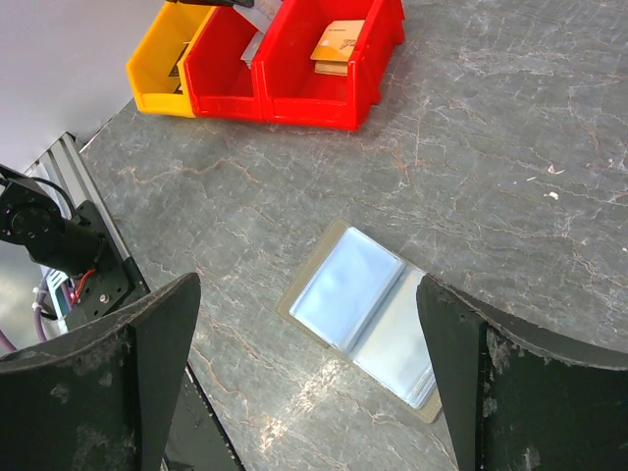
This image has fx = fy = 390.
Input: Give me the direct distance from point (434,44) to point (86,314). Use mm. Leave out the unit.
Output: 523
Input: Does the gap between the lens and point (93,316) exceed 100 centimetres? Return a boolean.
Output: false
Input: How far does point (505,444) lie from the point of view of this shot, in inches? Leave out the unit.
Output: 3.3
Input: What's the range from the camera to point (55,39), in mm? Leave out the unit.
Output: 600
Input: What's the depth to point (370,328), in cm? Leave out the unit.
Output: 32.3
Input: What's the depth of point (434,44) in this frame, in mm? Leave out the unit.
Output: 433
